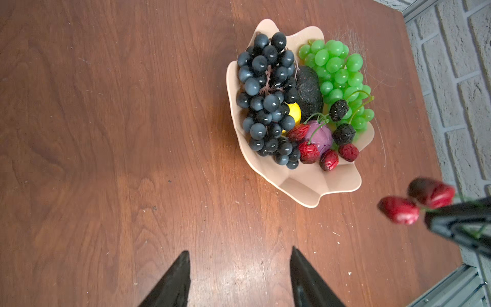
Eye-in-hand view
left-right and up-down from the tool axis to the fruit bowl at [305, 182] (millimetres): 95 right, then 52 down
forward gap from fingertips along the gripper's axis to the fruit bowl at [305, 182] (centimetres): 14
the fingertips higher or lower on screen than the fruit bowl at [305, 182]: lower
